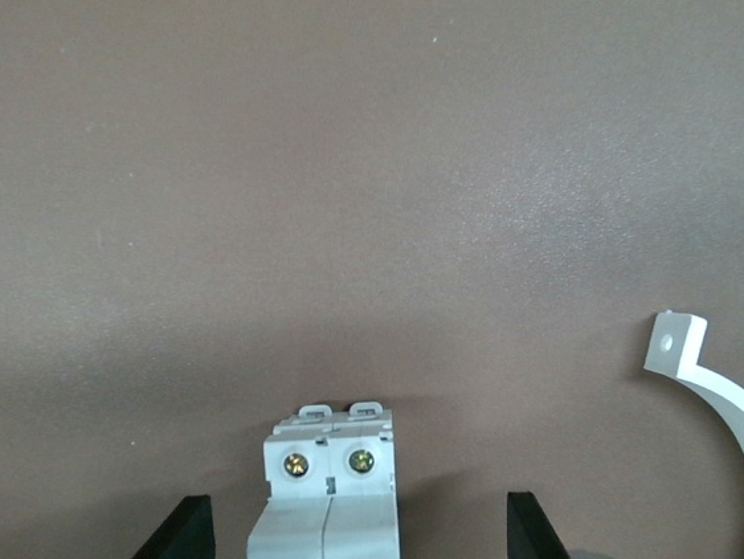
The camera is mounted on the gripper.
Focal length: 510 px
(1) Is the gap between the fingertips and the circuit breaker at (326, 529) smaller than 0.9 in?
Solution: No.
